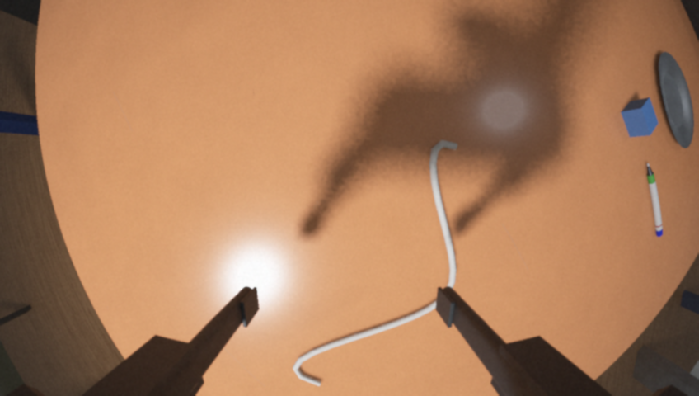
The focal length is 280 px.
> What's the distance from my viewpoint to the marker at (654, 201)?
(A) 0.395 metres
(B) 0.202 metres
B
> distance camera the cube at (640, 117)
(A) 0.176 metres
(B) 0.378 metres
A
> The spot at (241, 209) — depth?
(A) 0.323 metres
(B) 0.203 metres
B
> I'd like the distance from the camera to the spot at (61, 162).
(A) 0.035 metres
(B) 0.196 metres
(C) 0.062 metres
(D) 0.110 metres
B
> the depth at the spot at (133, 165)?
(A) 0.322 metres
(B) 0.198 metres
B
